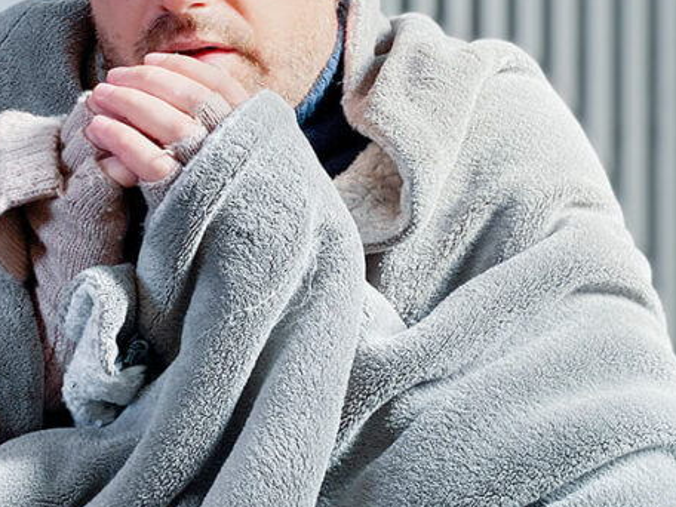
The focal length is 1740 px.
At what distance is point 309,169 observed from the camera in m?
1.10

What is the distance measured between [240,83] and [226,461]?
33 cm

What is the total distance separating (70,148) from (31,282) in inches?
3.8

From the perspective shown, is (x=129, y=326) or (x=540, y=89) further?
(x=540, y=89)

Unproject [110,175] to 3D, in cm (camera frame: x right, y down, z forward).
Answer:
(-15, -5, 112)

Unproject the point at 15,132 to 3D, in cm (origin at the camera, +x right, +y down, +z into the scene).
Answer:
(-22, -8, 119)

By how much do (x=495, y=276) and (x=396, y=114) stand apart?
155 millimetres

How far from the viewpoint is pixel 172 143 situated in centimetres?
111

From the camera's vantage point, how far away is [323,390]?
1.04 m

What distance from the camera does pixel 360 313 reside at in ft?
3.58

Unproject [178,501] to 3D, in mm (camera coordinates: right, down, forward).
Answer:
(-97, 151, 1063)

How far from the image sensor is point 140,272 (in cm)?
110

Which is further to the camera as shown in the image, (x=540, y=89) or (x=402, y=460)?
(x=540, y=89)

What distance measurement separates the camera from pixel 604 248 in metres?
1.21

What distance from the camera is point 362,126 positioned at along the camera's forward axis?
1.26 m

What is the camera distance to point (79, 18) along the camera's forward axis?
4.60 ft

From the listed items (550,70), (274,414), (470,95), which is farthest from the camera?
(550,70)

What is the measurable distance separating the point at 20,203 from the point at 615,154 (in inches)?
81.2

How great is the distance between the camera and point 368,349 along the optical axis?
111 cm

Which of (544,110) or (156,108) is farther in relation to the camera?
(544,110)

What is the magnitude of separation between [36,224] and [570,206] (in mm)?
383

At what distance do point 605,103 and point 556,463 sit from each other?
2044 millimetres

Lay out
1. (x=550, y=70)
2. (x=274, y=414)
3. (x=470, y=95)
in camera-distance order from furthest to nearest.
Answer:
1. (x=550, y=70)
2. (x=470, y=95)
3. (x=274, y=414)
